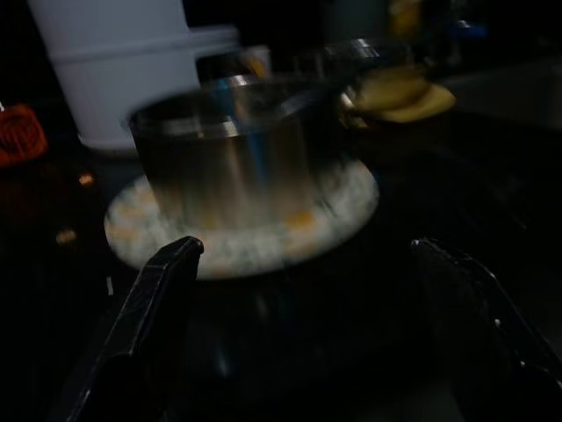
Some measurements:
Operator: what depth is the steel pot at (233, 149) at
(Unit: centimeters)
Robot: 20.6 cm
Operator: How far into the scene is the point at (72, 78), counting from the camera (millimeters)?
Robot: 401 mm
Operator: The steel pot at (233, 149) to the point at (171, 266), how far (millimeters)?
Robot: 131 mm
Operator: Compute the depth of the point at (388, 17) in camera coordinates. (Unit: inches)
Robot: 26.8 in
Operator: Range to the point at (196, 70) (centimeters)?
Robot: 41.3 cm
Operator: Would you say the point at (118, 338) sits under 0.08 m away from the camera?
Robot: yes
